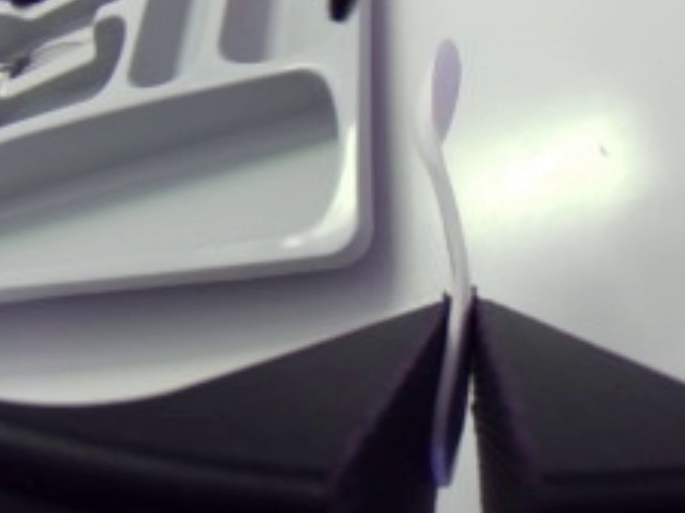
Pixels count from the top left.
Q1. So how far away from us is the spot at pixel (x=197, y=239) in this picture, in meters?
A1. 0.311 meters.

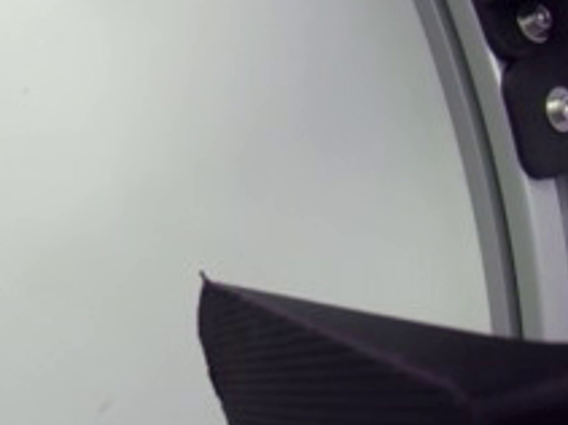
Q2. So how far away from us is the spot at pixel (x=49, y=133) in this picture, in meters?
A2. 0.201 meters.

